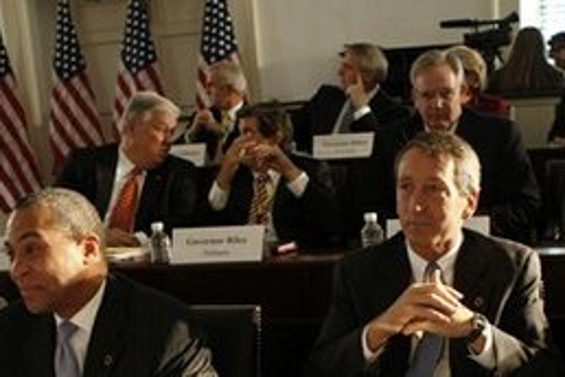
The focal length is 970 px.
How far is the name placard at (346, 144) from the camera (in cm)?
511.3
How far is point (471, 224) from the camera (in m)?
3.001
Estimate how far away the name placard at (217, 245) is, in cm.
329.9
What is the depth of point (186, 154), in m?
5.141
